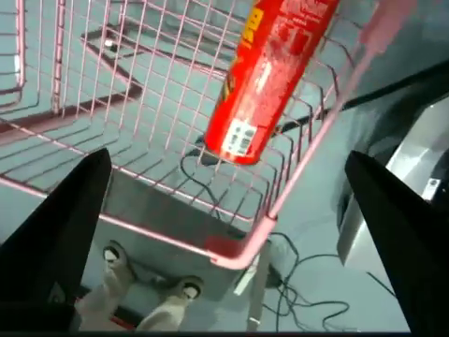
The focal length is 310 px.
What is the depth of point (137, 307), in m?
1.643
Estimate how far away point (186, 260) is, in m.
1.406
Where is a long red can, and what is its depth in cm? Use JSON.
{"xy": [287, 22], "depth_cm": 26.3}
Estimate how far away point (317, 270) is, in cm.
125.1
